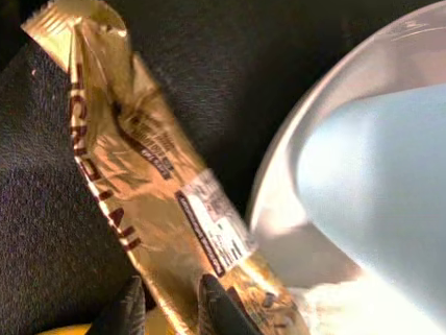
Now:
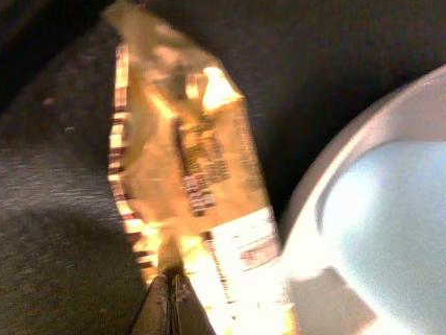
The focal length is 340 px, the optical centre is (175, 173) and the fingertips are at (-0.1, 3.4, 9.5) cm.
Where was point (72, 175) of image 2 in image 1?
[57, 141]
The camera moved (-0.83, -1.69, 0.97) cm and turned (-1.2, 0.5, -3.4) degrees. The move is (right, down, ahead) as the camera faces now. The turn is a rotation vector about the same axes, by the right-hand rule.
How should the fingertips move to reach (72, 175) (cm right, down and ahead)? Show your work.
Same point in image 1: (57, 141)
Lens distortion: small
Without the rotation = (57, 141) rotated by (1.2, -0.5, 3.4) degrees = (56, 127)
Disparity in y = 127 − 175 = -48 px
Pixels from centre = 127 − 173 = -46 px
Depth = (focal length × move down − pixels from centre × move ahead) ÷ disparity = (340 × (-1.69) − (-46) × 0.97) ÷ (-48) = (-574.6 − (-44.62)) ÷ (-48) = -529.98 ÷ (-48) = 11.0 cm
Right of the camera = (x − centre x) × depth ÷ focal length = (72 − 175) × 11.0 ÷ 340 = -3.3 cm
Down from the camera = (y − centre y) × depth ÷ focal length = (175 − 173) × 11.0 ÷ 340 = 0.1 cm
From the fingertips = (right, down, depth) − fingertips = (-3.3, 0.1, 11.0) − (-0.1, 3.4, 9.5) = (-3.2, -3.3, 1.5) cm
Is that point where the fingertips would close? no
